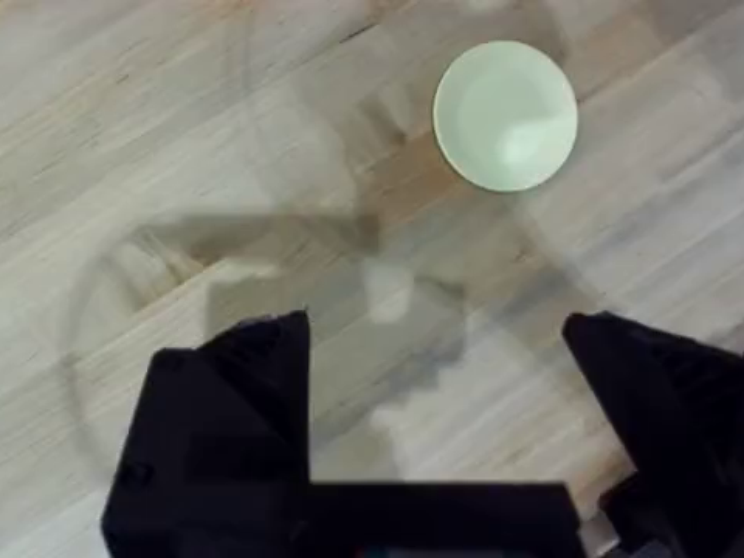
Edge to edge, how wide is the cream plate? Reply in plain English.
About 11.5 centimeters across.
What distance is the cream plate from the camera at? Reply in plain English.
43.3 centimeters or so.
